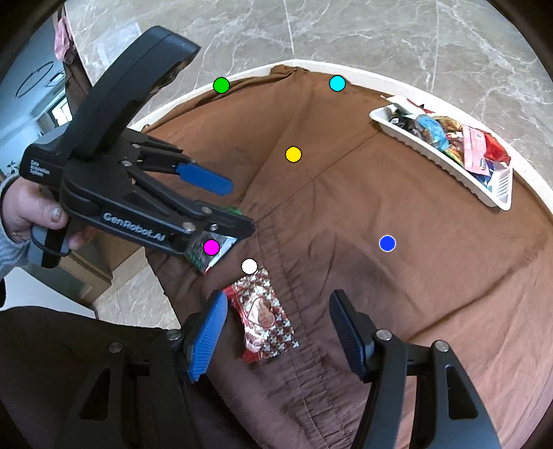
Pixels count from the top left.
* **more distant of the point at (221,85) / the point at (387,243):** The point at (221,85).
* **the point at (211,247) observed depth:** 19.9 cm.
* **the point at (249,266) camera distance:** 19.6 cm.
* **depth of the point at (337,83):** 42.8 cm.
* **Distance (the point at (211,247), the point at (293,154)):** 17.7 cm.
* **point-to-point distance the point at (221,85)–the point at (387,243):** 58.2 cm.
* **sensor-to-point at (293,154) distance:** 28.4 cm.
